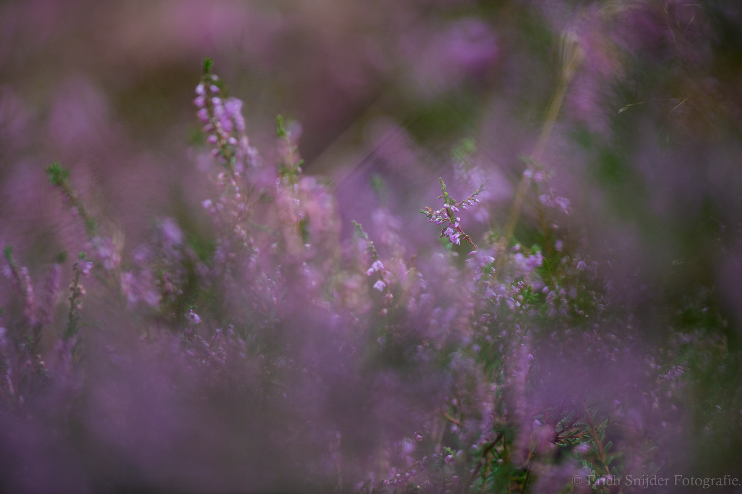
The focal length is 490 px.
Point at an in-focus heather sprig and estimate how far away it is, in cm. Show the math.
Location: (224, 123)
Edge pixels: (203, 62), (242, 169)
Size in pixels = √((242 - 203)² + (169 - 62)²) = 114 px
True size ≈ 5.5 cm
Distance from the camera = focal length · true size / size in pixels = 490 · 5.5 / 114 = 23.6 cm
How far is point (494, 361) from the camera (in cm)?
21.4
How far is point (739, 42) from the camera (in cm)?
23.4
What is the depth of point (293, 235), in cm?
24.9
